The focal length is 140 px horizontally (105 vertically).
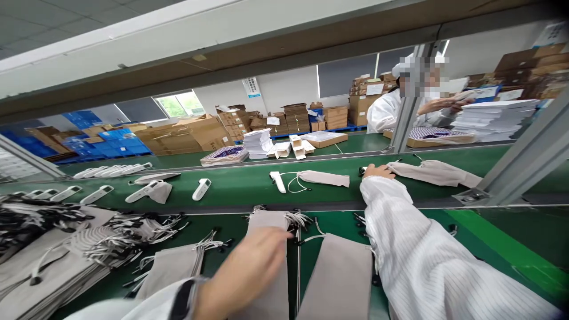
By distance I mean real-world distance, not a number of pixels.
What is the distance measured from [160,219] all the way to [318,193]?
51.0cm

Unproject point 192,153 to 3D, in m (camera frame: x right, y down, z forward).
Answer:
(-0.836, -0.091, 1.206)

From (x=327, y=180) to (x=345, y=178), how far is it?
6.3 cm

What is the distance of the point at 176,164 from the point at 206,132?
1.496 feet

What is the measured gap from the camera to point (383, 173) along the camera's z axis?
0.399 meters

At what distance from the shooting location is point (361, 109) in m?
2.902

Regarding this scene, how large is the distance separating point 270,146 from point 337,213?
58.9cm

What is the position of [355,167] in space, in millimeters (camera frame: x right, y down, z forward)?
(279, 35, 573)

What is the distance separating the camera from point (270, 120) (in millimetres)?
3124

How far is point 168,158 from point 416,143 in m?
1.761

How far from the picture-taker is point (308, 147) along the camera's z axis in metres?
0.706

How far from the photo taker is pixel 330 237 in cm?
28.2

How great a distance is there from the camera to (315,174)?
0.502 metres

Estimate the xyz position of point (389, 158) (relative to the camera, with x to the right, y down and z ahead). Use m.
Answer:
(0.472, -0.016, 0.642)

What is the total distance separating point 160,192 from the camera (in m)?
0.542

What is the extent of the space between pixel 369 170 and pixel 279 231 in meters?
0.362

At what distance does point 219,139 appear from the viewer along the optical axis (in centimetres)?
138.7

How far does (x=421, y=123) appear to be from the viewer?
2.953 ft
